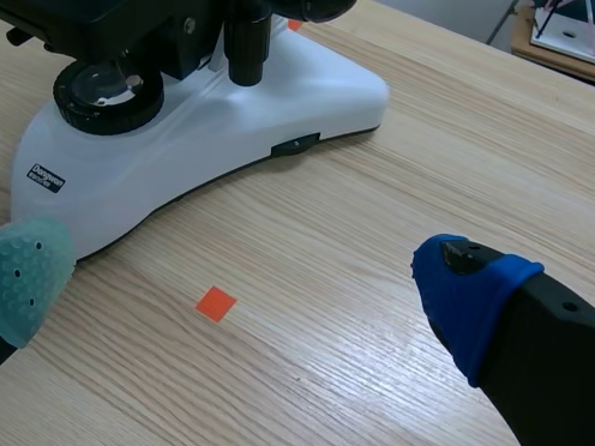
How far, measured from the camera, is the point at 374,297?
1.037 feet

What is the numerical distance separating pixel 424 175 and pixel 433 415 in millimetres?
186

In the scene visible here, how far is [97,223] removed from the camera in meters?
0.280

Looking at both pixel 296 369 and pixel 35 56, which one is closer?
pixel 296 369

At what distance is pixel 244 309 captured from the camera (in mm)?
301

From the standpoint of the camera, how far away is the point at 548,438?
0.262 feet

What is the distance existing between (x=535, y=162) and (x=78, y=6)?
36.9cm

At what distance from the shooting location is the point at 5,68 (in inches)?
15.79

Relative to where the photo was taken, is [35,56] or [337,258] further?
[35,56]

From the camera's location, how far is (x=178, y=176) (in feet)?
1.016

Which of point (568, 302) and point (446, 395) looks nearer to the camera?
point (568, 302)

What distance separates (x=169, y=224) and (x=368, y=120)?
0.176 meters

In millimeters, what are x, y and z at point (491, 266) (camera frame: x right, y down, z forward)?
(38, 9, 93)

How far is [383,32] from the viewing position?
48.4cm

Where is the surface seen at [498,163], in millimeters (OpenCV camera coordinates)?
(167, -49, 398)

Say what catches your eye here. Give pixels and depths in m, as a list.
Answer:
- microscope (282, 100): 0.334 m

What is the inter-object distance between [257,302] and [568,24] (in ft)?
3.567

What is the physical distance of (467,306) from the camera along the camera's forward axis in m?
0.099
